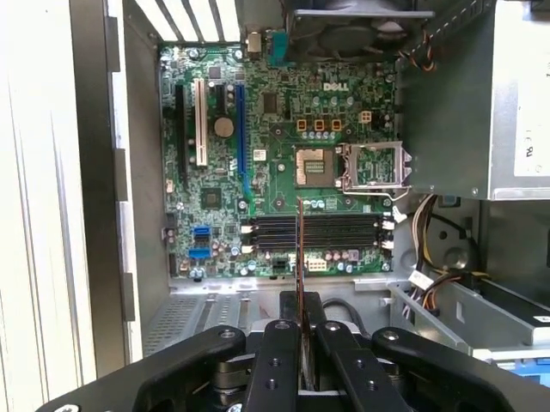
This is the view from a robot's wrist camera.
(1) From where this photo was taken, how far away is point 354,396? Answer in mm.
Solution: 73
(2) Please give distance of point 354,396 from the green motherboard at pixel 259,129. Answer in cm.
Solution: 31.2
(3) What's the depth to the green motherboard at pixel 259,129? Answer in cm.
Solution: 35.7
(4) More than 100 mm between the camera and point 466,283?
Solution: yes
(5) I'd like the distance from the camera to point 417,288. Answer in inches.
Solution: 14.6
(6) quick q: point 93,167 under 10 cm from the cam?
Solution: no
